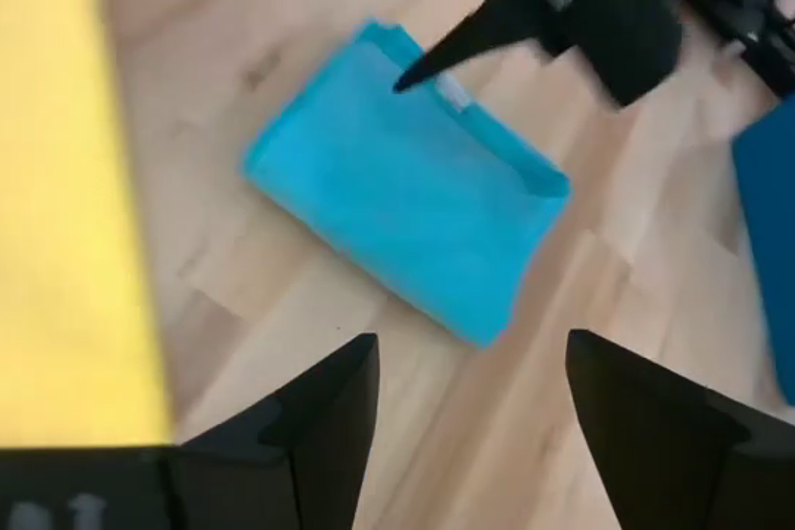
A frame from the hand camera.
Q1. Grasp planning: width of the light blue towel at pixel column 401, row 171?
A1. I'd estimate 14.9 centimetres.

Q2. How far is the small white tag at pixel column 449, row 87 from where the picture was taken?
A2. Approximately 26.7 centimetres.

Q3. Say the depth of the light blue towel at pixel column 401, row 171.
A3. Looks like 25.4 centimetres.

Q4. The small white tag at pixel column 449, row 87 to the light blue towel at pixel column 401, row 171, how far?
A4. Somewhere around 5.8 centimetres.

